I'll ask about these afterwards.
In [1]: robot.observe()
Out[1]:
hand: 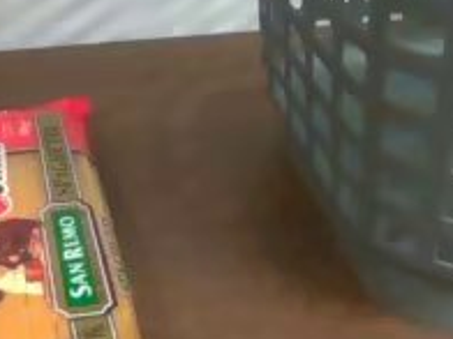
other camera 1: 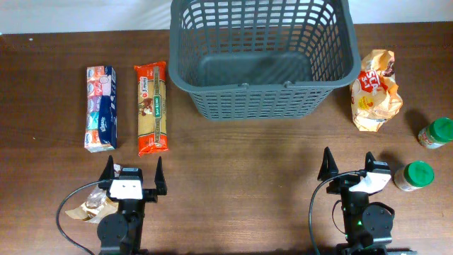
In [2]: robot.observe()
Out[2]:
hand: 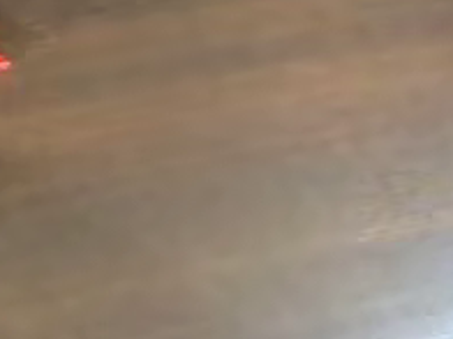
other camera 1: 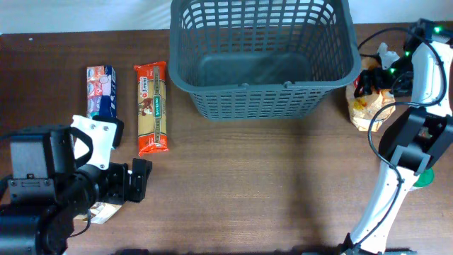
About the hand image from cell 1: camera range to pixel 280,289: 37.3 cm
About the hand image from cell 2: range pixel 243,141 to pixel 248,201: 3.6 cm
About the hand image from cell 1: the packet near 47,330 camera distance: 29.5 cm
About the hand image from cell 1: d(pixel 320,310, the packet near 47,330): 13.1 cm
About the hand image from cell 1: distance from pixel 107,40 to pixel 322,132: 29.6 cm
